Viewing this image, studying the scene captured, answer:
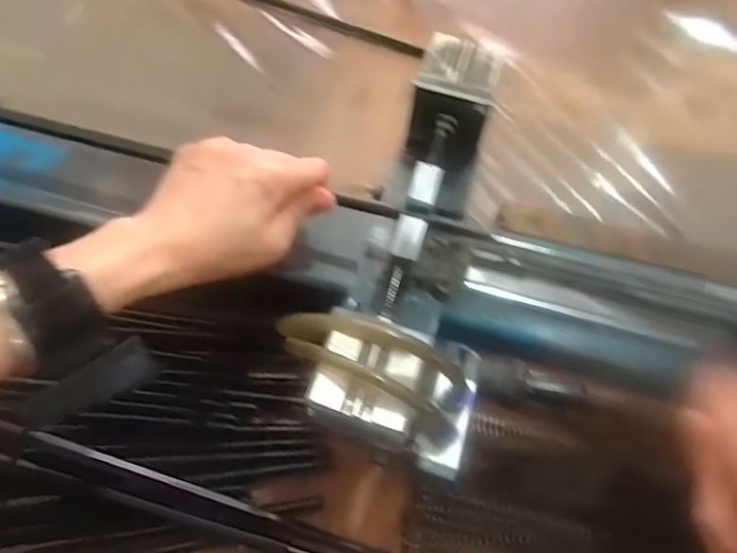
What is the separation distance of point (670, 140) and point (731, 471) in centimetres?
38.0

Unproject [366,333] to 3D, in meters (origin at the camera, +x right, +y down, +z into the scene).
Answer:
(-0.001, 0.030, 0.302)

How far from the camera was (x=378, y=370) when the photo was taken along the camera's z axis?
297 millimetres

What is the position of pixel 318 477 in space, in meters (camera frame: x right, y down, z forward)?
(-0.036, 0.147, 0.421)

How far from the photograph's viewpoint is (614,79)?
0.620 m

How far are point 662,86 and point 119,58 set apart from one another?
0.598 meters

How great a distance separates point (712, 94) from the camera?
58.9 centimetres

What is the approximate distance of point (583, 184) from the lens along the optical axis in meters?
0.545

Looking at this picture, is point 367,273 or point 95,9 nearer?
point 367,273

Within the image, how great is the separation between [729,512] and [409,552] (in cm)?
20.3

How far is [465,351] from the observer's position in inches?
13.45

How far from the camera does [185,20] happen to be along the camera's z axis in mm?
663

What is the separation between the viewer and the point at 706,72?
610 millimetres

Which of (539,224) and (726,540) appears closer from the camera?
(726,540)

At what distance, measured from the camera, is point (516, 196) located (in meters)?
0.531

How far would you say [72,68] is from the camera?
0.640m

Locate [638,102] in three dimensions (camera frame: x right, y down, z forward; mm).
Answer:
(284, -183, 604)

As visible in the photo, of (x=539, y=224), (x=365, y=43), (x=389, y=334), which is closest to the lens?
(x=389, y=334)

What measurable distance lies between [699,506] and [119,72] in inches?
26.77

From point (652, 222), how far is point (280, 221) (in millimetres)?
355

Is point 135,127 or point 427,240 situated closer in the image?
point 427,240

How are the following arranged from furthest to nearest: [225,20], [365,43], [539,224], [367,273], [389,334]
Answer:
[225,20]
[365,43]
[539,224]
[367,273]
[389,334]

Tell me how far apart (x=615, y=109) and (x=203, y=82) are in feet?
1.503
